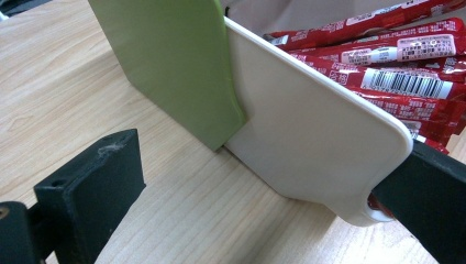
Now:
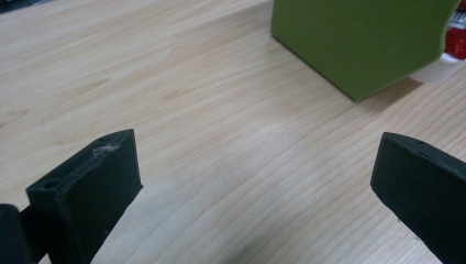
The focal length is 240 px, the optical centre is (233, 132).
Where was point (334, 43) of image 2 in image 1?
[173, 98]
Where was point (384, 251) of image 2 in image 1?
out of view
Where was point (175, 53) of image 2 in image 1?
[16, 128]
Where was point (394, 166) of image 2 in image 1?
on the gripper
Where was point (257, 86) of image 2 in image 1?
hidden
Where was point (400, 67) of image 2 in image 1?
[224, 127]
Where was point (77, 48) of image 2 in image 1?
out of view
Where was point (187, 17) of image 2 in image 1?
[37, 75]
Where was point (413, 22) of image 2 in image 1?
[210, 88]
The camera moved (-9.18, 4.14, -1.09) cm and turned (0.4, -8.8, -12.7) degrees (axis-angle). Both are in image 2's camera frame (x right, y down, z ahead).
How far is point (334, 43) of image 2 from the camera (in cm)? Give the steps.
In image 1: (173, 98)
Lens distortion: small
Without the rotation = (173, 98) rotated by (-0.4, 8.8, 12.7) degrees = (219, 92)
Parallax in x = 219 − 334 = -115 px
Pixels from centre = 219 − 233 = -14 px
Depth = (focal length × move right − pixels from centre × move ahead) / parallax = (240 × (-9.18) − (-14) × (-1.09)) / (-115) = (-2203.2 − 15.26) / (-115) = -2218.46 / (-115) = 19.3 cm
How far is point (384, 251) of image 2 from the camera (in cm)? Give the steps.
In image 1: out of view, so can't triangulate
Depth by eye ≈ 13.9 cm
